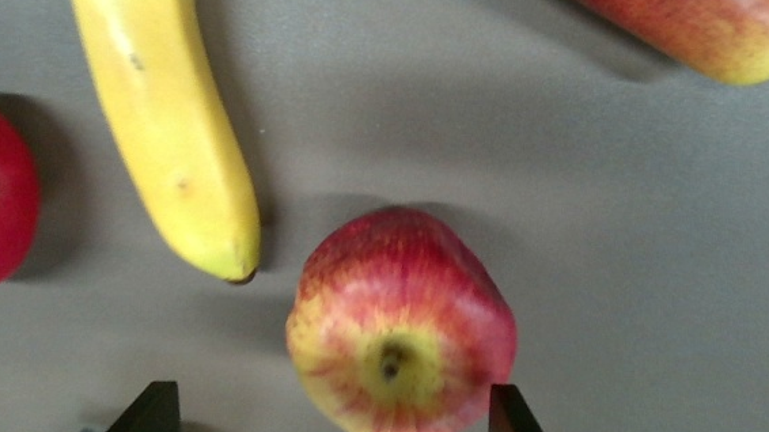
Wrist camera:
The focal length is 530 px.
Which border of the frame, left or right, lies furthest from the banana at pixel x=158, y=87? right
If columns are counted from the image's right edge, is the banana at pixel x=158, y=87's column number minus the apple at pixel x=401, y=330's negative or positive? positive
